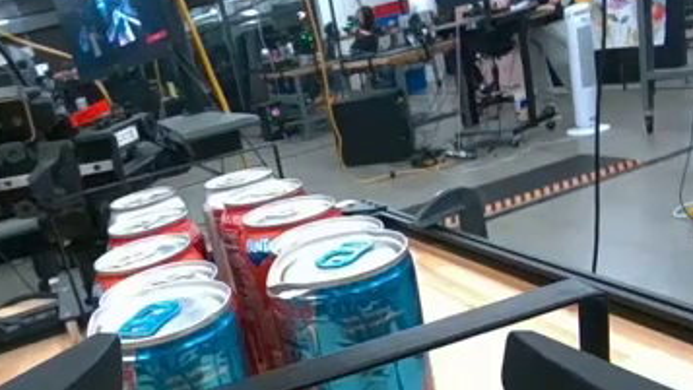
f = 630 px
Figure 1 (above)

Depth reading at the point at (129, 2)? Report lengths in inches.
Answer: 46.0 in.
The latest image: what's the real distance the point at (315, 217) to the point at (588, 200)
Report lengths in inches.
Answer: 125.9 in.
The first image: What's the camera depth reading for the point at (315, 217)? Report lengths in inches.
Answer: 13.3 in.
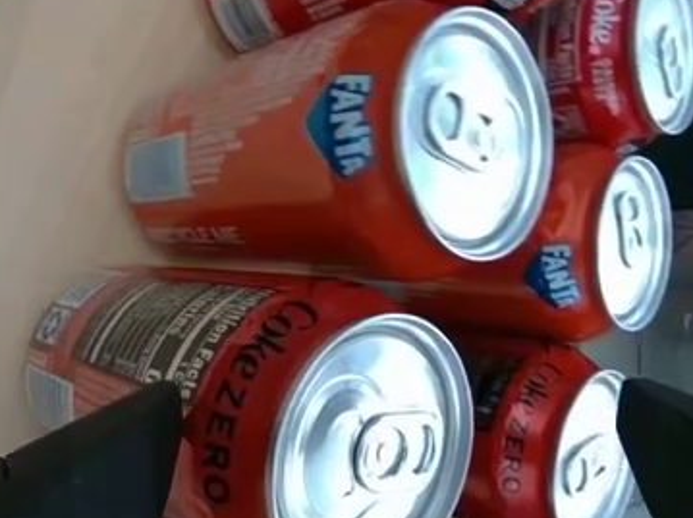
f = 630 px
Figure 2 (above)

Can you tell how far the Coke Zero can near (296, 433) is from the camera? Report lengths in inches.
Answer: 4.0 in.
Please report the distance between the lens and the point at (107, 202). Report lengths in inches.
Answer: 8.0 in.
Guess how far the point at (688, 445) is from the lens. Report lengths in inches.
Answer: 3.4 in.
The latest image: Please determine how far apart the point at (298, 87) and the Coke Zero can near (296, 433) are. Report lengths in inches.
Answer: 2.9 in.
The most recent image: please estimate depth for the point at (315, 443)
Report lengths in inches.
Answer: 4.1 in.
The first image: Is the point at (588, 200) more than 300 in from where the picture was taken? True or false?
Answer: False.
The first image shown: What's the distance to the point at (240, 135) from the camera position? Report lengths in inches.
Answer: 47.2 in.
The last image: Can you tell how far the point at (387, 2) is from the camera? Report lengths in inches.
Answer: 5.4 in.
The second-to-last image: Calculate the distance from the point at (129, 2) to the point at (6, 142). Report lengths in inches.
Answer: 27.3 in.
